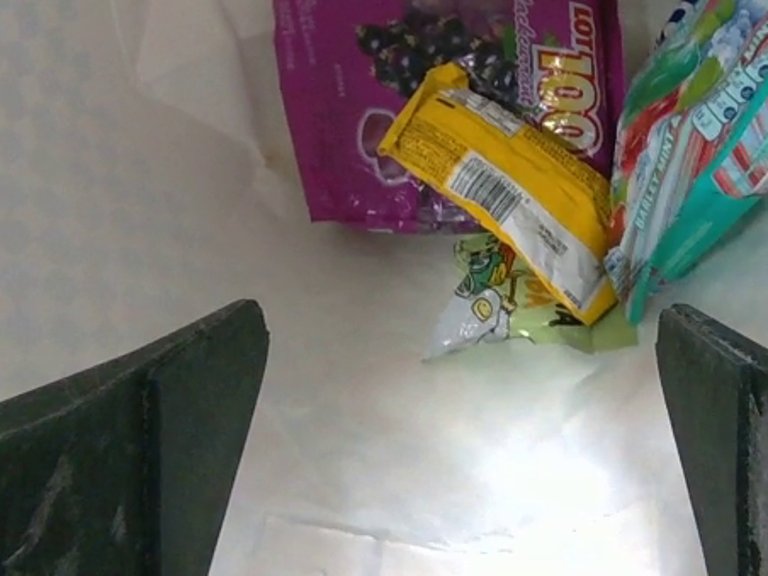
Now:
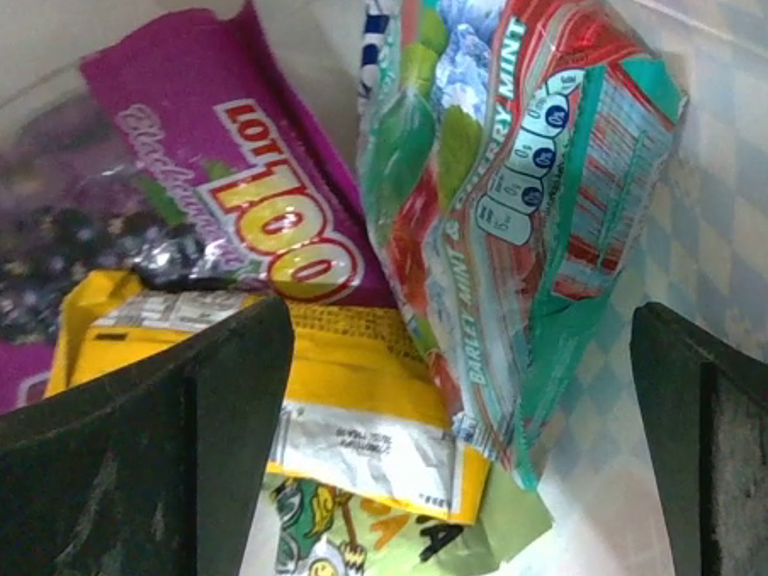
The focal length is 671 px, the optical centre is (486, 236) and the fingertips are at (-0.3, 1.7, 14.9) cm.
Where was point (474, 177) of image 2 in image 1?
[703, 97]
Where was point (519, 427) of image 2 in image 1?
[646, 273]
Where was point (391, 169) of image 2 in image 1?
[656, 82]
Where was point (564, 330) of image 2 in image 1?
[708, 210]
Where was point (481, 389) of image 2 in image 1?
[638, 233]
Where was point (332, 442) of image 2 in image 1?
[534, 229]
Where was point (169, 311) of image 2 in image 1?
[482, 106]
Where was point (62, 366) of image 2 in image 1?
[414, 103]
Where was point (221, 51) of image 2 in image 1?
out of view
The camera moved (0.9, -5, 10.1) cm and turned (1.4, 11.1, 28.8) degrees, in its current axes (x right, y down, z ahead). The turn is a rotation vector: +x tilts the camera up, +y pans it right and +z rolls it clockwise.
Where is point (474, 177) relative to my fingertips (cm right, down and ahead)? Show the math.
Match in image 1: (703, 97)
Lens distortion: small
Corrected for the turn = (703, 97) rotated by (-1.4, -11.1, -28.8) degrees = (486, 65)
Disparity in y = 65 - 177 = -112 px
Pixels from centre = 65 - 236 = -171 px
Depth = (focal length * move down - pixels from centre * move ahead) / disparity = (671 * (-5) - (-171) * 10.1) / (-112) = (-3355 - (-1727.1)) / (-112) = -1627.9 / (-112) = 14.5 cm
Right of the camera = (x - centre x) * depth / focal length = (474 - 486) * 14.5 / 671 = -0.3 cm
Down from the camera = (y - centre y) * depth / focal length = (177 - 236) * 14.5 / 671 = -1.3 cm
Offset = (right, down, depth) - fingertips = (-0.3, -1.3, 14.5) - (-0.3, 1.7, 14.9) = (0.0, -3.0, -0.4) cm
Would closing now pinch that exact spot? no
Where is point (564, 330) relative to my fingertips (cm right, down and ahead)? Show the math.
Match in image 1: (708, 210)
Lens distortion: small
Corrected for the turn = (708, 210) rotated by (-1.4, -11.1, -28.8) degrees = (542, 158)
Disparity in y = 158 - 330 = -172 px
Pixels from centre = 158 - 236 = -78 px
Depth = (focal length * move down - pixels from centre * move ahead) / disparity = (671 * (-5) - (-78) * 10.1) / (-172) = (-3355 - (-787.8)) / (-172) = -2567.2 / (-172) = 14.9 cm
Right of the camera = (x - centre x) * depth / focal length = (564 - 486) * 14.9 / 671 = 1.7 cm
Down from the camera = (y - centre y) * depth / focal length = (330 - 236) * 14.9 / 671 = 2.1 cm
Offset = (right, down, depth) - fingertips = (1.7, 2.1, 14.9) - (-0.3, 1.7, 14.9) = (2.0, 0.4, 0.0) cm
Would closing now pinch that exact spot? maybe
